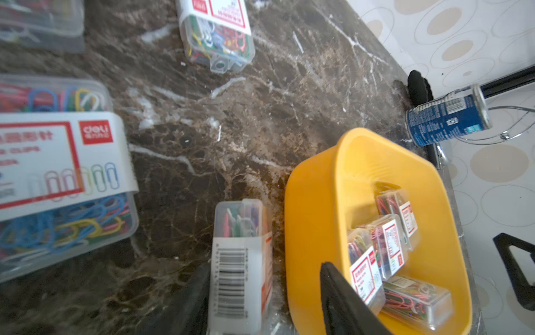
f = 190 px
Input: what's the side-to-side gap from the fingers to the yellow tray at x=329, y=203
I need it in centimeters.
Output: Right by 3.8 cm
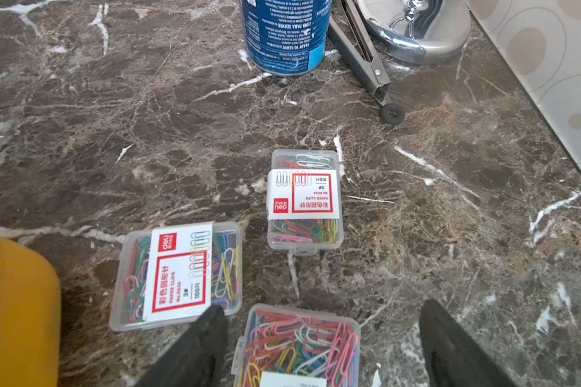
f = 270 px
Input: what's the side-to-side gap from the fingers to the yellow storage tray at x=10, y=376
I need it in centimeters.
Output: Left by 13.1 cm
